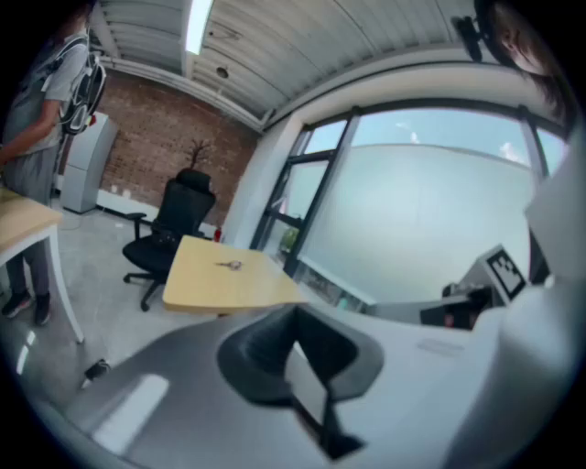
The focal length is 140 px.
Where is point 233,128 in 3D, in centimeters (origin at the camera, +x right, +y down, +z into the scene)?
(-122.1, -211.6, 221.1)

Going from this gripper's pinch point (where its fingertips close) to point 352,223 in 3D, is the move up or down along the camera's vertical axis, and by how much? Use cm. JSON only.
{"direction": "up", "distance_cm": 15.3}

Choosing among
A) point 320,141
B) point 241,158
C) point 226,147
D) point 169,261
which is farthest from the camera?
point 241,158

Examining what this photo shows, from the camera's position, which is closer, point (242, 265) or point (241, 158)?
point (242, 265)

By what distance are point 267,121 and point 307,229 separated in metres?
2.479

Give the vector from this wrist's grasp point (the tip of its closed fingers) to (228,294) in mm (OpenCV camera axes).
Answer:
(-248, 162, 342)

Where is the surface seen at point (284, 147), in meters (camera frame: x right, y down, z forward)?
(-0.154, -1.307, 1.864)

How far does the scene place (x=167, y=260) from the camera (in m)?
0.816

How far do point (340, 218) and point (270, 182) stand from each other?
4.027ft

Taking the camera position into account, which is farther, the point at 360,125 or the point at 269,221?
the point at 269,221

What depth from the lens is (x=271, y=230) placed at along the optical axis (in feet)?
7.062

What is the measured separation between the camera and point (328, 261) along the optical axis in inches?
45.68

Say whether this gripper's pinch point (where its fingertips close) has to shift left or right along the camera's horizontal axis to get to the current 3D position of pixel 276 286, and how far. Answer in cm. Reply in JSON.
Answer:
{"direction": "left", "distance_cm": 9.7}

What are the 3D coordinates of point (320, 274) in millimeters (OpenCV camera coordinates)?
(228, 353, 1209)

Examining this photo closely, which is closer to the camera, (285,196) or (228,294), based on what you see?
(228,294)

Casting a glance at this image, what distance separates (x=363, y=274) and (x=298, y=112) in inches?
89.80

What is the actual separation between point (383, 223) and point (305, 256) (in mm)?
753

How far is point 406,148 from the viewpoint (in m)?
0.838

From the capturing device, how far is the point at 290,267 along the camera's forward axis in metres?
1.332

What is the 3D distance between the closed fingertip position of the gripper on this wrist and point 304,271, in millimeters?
1287

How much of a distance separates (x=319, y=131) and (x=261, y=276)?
7.219 feet

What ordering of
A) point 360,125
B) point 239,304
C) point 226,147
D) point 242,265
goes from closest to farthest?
point 239,304 < point 242,265 < point 360,125 < point 226,147

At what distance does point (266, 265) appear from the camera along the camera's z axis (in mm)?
886

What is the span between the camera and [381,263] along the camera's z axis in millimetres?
850

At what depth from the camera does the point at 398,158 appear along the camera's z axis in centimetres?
88.3

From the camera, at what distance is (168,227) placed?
1.000 meters

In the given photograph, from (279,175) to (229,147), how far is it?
139.5cm
